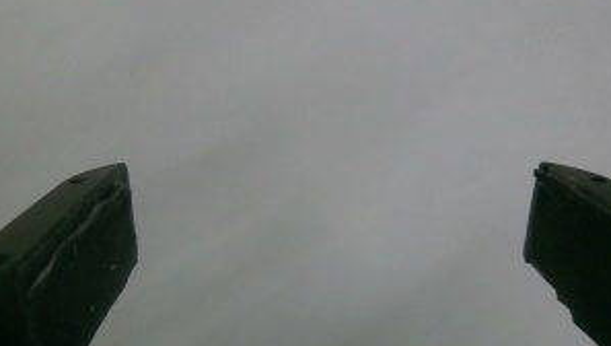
the depth at the surface at (x=83, y=281)?
Maybe 7.4 cm.

What's the straight distance from the surface at (x=13, y=73) over to the surface at (x=192, y=340)?
Roughly 12.1 cm in a straight line.

distance camera the surface at (x=585, y=31)
I'd say 23.1 cm.

Estimate the distance from the camera to the surface at (x=70, y=108).
Around 16.5 cm.

Of the surface at (x=478, y=147) and the surface at (x=64, y=95), is the latter farther from the camera? (Y/N)
N

Tell me how far into the scene the surface at (x=13, y=73) sits, measured from the camera.
Depth: 16.4 cm.

Where along the depth axis is the surface at (x=192, y=340), counting from the camera?
The surface at (x=192, y=340) sits about 15.1 cm away.

